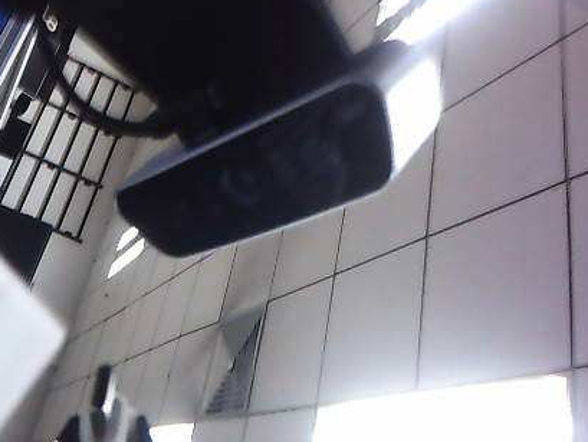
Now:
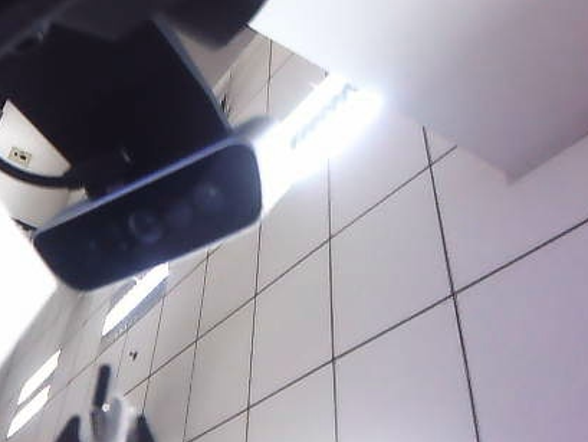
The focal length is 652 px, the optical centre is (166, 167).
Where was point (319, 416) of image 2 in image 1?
[406, 289]
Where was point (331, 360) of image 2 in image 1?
[424, 237]
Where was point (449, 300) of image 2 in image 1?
[561, 185]
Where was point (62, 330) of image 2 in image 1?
hidden
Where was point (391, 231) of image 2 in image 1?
[508, 108]
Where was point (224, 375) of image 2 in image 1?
[314, 241]
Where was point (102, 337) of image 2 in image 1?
hidden
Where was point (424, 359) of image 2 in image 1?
[525, 243]
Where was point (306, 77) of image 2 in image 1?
out of view
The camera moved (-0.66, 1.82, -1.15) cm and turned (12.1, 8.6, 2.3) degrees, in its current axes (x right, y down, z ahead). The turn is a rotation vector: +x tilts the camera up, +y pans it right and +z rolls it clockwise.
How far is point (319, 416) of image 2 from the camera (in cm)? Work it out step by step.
Same point in image 1: (406, 289)
Lens distortion: small
Without the rotation = (406, 289) rotated by (-12.1, -8.6, -2.3) degrees = (318, 423)
Shift in y = 423 - 416 = 7 px, too small to triangulate
Depth: about 208.5 cm
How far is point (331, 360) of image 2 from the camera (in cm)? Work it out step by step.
Same point in image 1: (424, 237)
Lens distortion: small
Without the rotation = (424, 237) rotated by (-12.1, -8.6, -2.3) degrees = (330, 366)
Shift in y = 366 - 360 = 6 px, too small to triangulate
Depth: about 215.1 cm
